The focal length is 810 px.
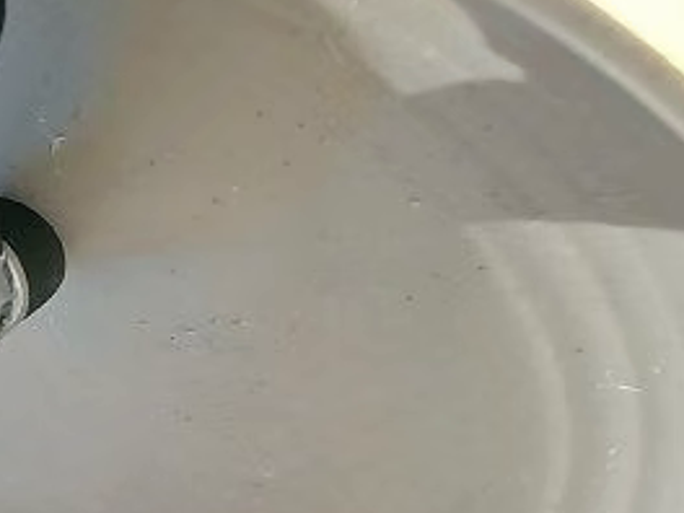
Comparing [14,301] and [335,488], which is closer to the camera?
[14,301]

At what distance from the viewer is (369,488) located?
0.152 metres

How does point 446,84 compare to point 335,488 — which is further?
point 335,488

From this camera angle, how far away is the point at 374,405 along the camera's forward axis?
5.43 inches

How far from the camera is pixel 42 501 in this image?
0.539 ft

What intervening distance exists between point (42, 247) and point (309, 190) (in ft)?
0.137

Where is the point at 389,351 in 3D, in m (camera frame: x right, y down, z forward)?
(0.007, 0.015, 0.132)

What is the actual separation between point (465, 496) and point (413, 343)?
1.24 inches

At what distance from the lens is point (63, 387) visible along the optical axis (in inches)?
5.90

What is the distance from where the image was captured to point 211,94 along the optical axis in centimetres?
11.0

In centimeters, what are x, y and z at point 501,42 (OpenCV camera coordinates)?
(1.2, -1.8, 7.6)

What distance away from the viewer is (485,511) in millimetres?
144

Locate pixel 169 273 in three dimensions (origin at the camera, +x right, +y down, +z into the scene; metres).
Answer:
(-0.027, 0.002, 0.129)

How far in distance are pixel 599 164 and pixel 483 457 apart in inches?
2.42

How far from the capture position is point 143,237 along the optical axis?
125mm

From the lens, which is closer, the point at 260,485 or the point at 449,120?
the point at 449,120

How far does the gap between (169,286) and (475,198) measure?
48 mm

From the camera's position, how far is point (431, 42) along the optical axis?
0.089 metres

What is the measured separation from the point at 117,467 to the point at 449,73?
0.342ft

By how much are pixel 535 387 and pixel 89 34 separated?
0.079 meters

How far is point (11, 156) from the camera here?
4.56 inches
